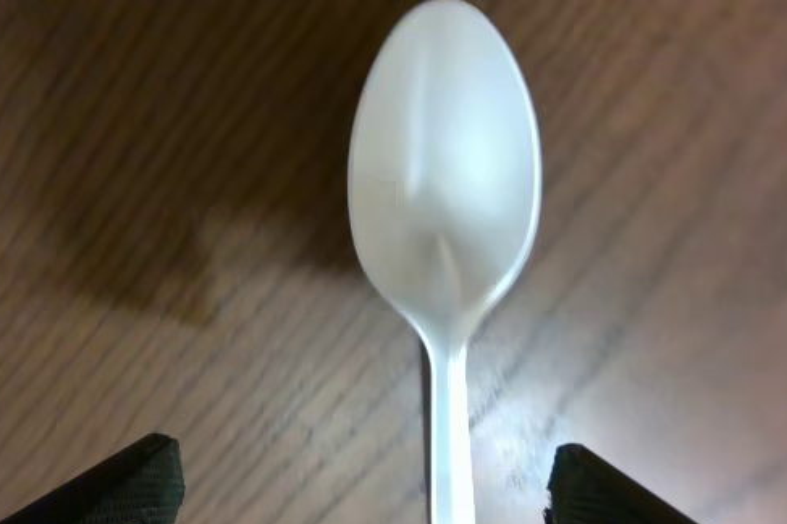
Query: Along the approach vector, what's the offset from the TCP to the spoon? Roughly is fine.
Result: Approximately 3 cm
Query: Vertical offset of the spoon w.r.t. gripper axis, gripper frame. Roughly is fine.
Result: Up 5 cm
Query: gripper to the spoon: go left or go right?
Result: Right
